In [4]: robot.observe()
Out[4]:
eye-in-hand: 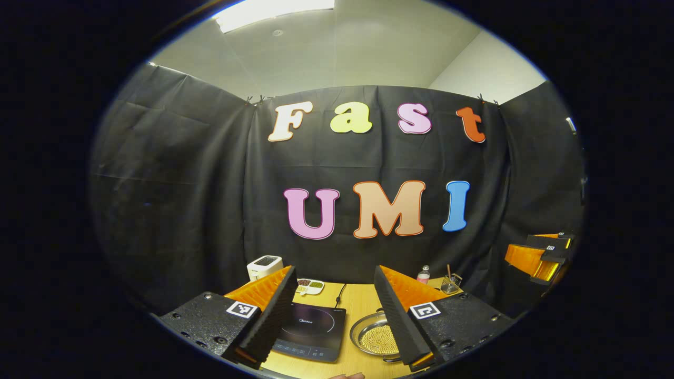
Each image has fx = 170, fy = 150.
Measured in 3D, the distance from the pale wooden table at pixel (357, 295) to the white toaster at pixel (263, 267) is 18 inches.
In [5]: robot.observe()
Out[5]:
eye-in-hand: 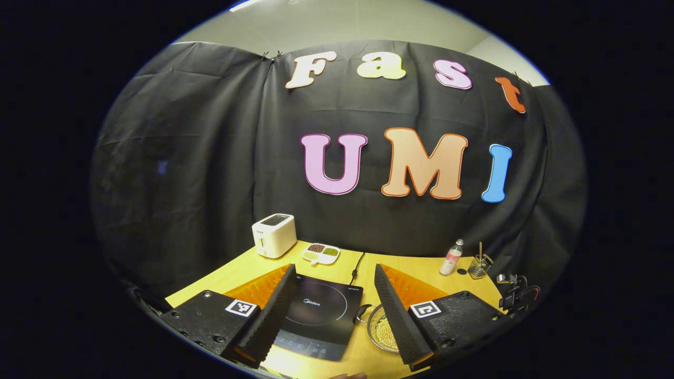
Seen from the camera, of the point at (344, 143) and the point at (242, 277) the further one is the point at (344, 143).
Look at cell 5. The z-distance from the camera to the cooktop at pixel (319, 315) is 12 inches.
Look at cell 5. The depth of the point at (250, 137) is 29 inches.
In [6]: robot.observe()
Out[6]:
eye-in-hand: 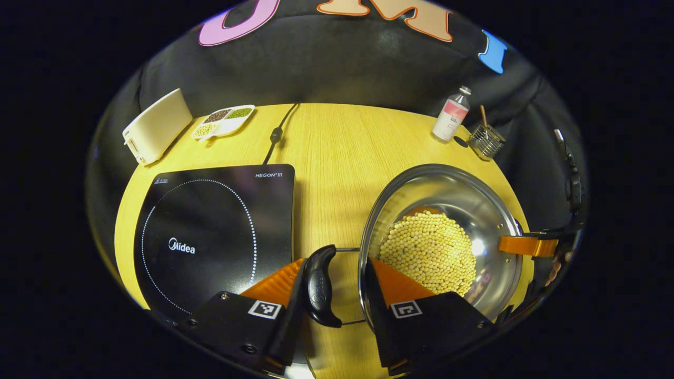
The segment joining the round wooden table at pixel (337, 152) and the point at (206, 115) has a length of 18 inches.
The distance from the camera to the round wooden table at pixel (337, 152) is 11 inches.
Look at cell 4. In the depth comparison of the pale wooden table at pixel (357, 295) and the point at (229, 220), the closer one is the pale wooden table at pixel (357, 295).
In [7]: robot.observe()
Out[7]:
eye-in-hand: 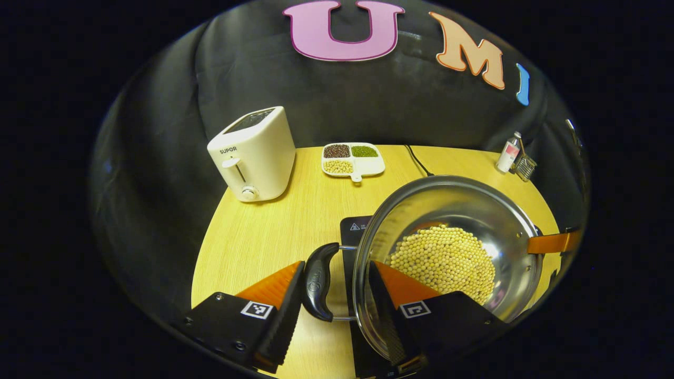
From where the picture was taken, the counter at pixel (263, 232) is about 11 inches away.
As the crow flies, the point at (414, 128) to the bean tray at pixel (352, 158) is 9 inches.
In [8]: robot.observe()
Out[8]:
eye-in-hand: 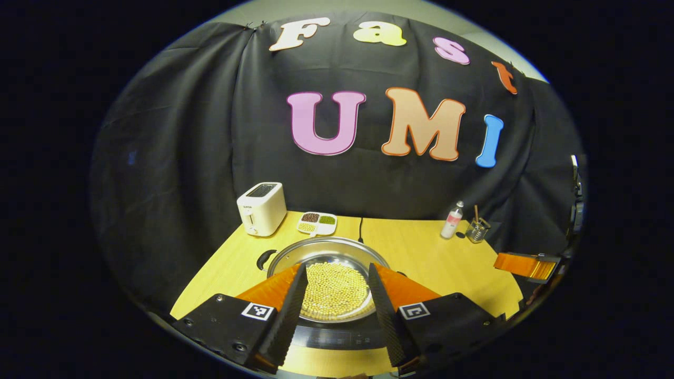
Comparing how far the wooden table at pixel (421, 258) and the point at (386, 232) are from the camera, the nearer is the wooden table at pixel (421, 258).
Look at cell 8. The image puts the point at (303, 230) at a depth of 24 inches.
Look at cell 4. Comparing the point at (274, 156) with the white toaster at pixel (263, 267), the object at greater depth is the point at (274, 156).
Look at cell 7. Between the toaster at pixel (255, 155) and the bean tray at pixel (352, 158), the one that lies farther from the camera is the bean tray.
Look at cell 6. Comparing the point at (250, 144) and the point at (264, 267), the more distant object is the point at (250, 144).
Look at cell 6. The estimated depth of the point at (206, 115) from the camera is 14 inches.
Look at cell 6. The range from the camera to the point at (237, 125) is 12 inches.
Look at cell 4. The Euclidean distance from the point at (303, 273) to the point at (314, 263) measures 4 inches.
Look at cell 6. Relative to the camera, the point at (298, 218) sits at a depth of 8 inches.
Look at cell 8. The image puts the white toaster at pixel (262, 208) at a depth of 20 inches.
